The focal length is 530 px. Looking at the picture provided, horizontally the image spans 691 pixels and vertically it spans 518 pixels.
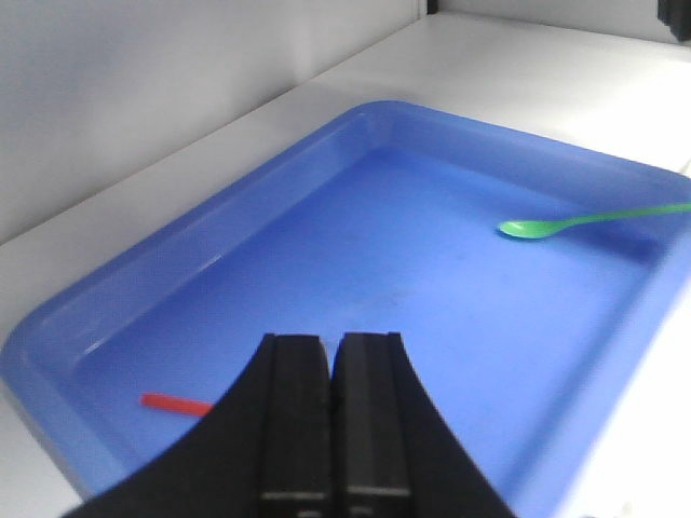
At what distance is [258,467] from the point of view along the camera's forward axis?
7.1 centimetres

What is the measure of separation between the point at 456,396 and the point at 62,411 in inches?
6.97

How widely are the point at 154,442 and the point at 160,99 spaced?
306mm

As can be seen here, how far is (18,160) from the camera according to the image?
394 millimetres

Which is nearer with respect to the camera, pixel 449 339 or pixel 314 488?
pixel 314 488

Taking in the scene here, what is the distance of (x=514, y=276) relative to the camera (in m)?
0.301

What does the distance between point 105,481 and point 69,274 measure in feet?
0.628

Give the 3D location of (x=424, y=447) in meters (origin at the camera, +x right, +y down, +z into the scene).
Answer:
(0.013, 0.031, 0.079)

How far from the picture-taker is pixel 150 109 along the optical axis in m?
0.455

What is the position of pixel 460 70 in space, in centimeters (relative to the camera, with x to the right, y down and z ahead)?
(12.6, -16.4, 53.3)

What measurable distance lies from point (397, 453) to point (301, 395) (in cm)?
2.0

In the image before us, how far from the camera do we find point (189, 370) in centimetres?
27.9

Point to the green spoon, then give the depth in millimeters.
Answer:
(528,229), 324 millimeters

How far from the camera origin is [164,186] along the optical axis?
43.3 cm

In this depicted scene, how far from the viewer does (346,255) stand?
0.334 meters

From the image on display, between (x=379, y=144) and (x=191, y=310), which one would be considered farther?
(x=379, y=144)

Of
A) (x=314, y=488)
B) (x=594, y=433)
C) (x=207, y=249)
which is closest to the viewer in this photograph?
(x=314, y=488)

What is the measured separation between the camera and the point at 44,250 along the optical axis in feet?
1.269
